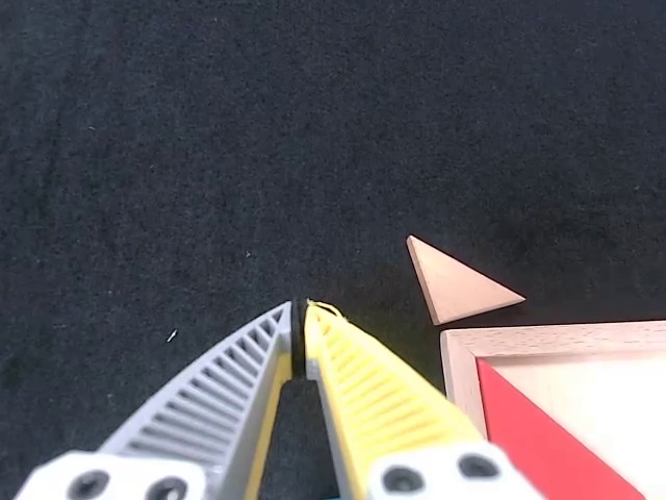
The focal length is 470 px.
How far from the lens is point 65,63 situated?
20.5 cm

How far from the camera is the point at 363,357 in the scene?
11.2 cm

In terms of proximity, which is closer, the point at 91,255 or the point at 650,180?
the point at 91,255

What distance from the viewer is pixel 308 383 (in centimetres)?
16.4

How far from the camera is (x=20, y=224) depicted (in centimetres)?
17.9

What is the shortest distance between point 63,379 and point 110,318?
0.024m

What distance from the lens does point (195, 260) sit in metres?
0.178

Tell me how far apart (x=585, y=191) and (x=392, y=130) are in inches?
3.31

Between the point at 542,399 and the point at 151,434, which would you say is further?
the point at 542,399

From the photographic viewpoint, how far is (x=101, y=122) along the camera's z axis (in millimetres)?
196

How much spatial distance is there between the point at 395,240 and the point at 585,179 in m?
0.087

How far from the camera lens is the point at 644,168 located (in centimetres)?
20.4

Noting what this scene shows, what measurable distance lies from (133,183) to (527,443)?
164 millimetres

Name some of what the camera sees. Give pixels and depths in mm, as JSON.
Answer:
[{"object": "tan triangle", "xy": [453, 282], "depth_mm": 173}]

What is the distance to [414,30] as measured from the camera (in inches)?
8.80

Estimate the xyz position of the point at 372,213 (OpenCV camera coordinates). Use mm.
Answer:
(20, -12, 190)

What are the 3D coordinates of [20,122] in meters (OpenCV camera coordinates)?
(-0.123, -0.050, 0.194)

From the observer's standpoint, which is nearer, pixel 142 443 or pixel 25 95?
pixel 142 443
